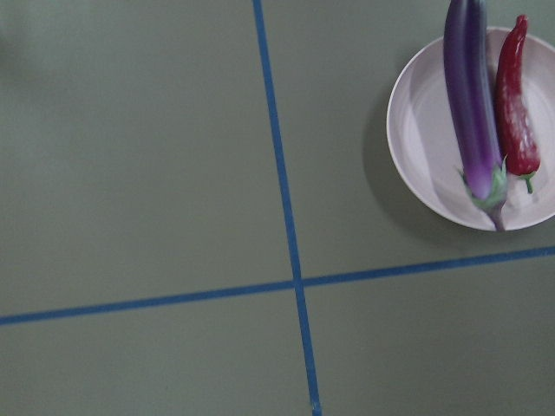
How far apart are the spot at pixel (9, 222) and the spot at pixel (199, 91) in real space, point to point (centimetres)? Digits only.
25.4
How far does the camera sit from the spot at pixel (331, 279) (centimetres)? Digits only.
43.3
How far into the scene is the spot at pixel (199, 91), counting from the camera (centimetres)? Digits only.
44.7
